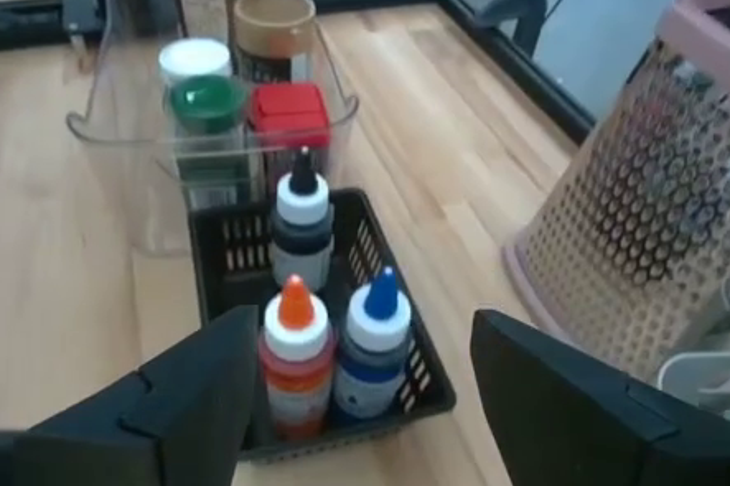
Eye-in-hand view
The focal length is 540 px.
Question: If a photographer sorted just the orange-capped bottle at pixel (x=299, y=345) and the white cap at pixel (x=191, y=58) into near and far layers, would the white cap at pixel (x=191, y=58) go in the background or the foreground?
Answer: The background.

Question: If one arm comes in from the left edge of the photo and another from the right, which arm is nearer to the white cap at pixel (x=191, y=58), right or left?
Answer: Left.

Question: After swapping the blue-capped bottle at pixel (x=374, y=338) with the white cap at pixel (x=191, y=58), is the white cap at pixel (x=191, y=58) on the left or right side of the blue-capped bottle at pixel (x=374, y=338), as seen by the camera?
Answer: Right.

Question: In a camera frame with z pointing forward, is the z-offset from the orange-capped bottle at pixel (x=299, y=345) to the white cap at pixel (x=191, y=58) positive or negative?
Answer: Positive.

